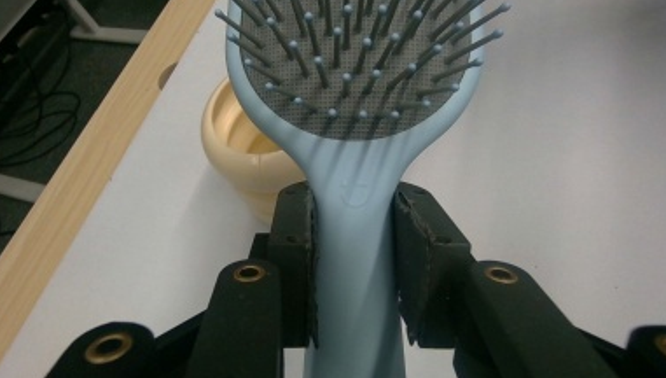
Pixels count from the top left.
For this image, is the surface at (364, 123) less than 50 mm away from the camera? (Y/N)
N

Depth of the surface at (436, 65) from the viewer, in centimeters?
9.1 cm

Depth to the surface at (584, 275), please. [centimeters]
25.4 cm

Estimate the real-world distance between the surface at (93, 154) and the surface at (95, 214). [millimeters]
99 mm

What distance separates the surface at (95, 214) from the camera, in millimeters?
343 mm

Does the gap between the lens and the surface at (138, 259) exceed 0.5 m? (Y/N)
N

